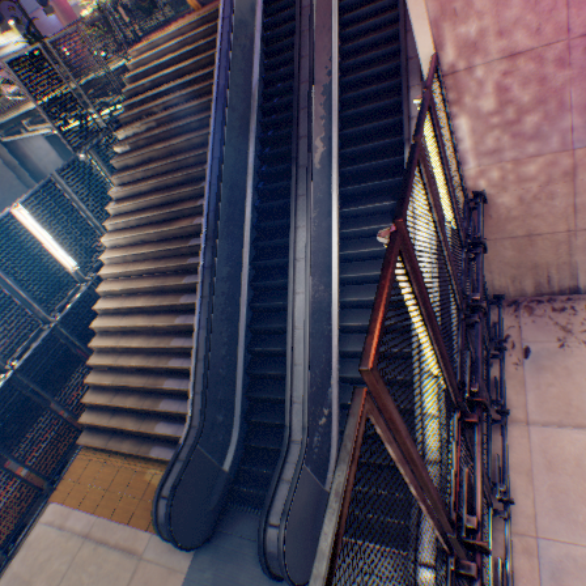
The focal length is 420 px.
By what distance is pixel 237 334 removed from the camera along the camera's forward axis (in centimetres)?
817

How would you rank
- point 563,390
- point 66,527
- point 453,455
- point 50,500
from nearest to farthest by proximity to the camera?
point 453,455 → point 563,390 → point 66,527 → point 50,500

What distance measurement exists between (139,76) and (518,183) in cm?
1011

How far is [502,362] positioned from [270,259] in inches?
181

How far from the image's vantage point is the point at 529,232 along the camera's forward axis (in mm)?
6866

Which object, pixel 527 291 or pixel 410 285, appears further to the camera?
pixel 527 291

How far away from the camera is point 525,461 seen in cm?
615

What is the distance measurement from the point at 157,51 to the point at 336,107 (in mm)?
6046

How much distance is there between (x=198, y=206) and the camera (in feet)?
29.8

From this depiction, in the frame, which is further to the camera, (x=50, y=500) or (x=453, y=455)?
(x=50, y=500)

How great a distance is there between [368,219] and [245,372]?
3.77 meters

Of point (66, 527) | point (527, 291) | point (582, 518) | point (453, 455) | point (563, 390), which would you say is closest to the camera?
point (453, 455)

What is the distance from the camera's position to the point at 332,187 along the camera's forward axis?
302 inches

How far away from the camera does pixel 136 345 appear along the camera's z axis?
30.9ft

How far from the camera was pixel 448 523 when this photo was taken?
3600 millimetres

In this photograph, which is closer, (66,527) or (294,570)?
(294,570)

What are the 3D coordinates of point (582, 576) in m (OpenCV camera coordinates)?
(3.34, 3.23, 5.14)

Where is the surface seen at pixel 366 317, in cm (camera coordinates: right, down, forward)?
(128, 38, 731)

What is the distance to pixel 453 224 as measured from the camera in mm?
5354

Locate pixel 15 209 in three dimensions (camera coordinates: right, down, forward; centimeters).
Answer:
(-606, -185, 905)

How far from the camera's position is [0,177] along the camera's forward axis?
14.9 m

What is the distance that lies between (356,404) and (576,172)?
5808 millimetres

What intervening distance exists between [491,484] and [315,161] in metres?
5.55
